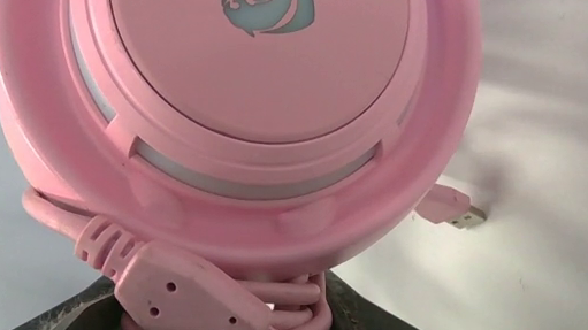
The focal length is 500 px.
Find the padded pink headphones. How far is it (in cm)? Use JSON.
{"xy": [237, 69], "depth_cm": 8.3}
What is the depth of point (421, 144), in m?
0.10
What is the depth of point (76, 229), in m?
0.09
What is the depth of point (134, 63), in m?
0.08
